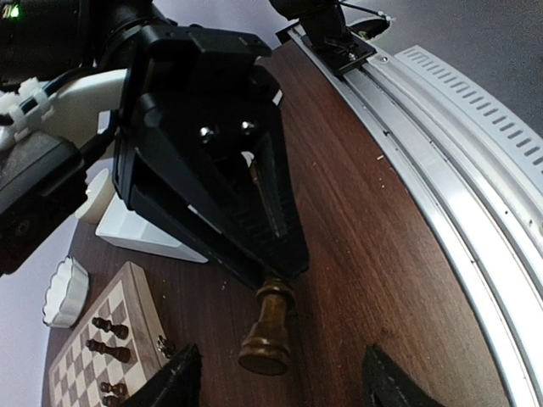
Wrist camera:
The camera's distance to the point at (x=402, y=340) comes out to 15.9 cm.
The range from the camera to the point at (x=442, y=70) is 25.6 cm.
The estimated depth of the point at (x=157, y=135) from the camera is 9.3 cm.
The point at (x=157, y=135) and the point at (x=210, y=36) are 4.6 cm apart.
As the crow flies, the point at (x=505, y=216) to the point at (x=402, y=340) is 11.2 cm.
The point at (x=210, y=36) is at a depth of 9.8 cm.
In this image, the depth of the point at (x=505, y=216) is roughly 15.8 cm.
